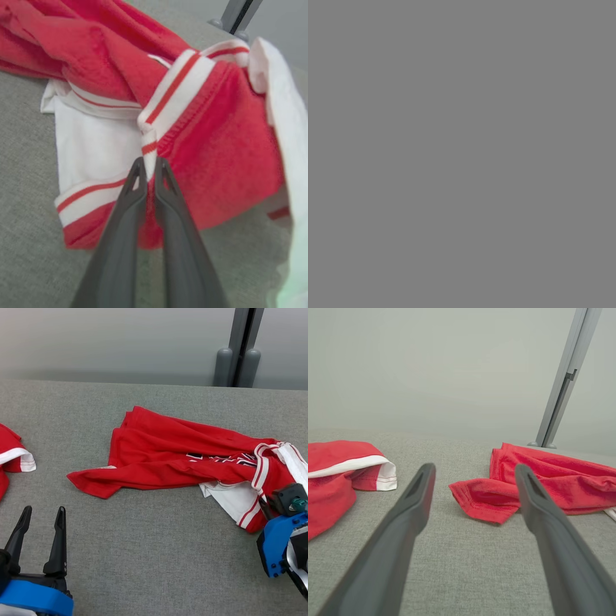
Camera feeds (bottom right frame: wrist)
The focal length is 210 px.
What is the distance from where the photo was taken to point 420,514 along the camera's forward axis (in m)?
0.08

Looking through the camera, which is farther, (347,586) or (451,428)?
(451,428)

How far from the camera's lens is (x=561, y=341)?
0.56 m

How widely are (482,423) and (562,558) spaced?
0.68m

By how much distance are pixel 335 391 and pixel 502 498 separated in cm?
69.5

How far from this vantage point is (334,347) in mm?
628

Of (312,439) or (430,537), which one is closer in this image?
(430,537)

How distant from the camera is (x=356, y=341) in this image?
24.18 inches

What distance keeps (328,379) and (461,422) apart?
436 millimetres

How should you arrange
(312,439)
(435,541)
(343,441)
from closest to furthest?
(435,541) < (343,441) < (312,439)

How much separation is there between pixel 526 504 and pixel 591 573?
1.30 inches

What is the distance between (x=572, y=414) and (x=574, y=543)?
0.72 m

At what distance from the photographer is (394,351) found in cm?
62.0

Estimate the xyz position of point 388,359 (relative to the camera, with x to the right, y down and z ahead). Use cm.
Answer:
(-21.7, -30.5, 63.2)

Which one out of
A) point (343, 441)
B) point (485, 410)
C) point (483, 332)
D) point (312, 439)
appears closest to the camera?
point (343, 441)

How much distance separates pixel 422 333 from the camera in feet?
1.93

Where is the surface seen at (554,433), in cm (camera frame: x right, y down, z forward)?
(32.7, -10.0, 71.7)

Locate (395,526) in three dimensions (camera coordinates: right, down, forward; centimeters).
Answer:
(-2.2, 2.2, 7.3)

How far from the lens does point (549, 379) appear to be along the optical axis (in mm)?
620

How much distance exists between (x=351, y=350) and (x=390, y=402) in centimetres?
17.8

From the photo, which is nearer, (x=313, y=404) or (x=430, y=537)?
(x=430, y=537)

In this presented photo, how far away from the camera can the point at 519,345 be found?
579 millimetres

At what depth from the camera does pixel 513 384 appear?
63.7 cm
